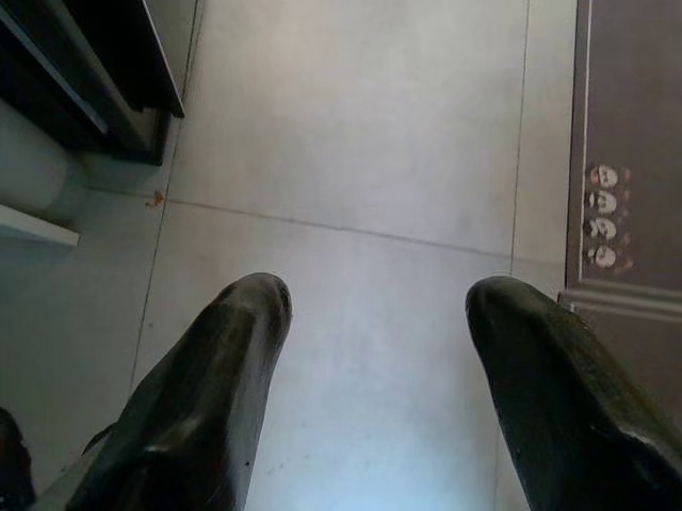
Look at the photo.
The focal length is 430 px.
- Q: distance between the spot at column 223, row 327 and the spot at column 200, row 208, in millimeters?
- I get 626mm.
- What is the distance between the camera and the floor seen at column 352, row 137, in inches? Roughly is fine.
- Around 28in.
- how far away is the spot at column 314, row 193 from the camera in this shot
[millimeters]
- That's 695mm.
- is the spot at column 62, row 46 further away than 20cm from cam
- yes
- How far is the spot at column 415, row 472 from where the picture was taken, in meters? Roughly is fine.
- I'd say 0.69m.
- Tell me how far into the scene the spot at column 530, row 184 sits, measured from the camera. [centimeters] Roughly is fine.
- Its depth is about 79cm.
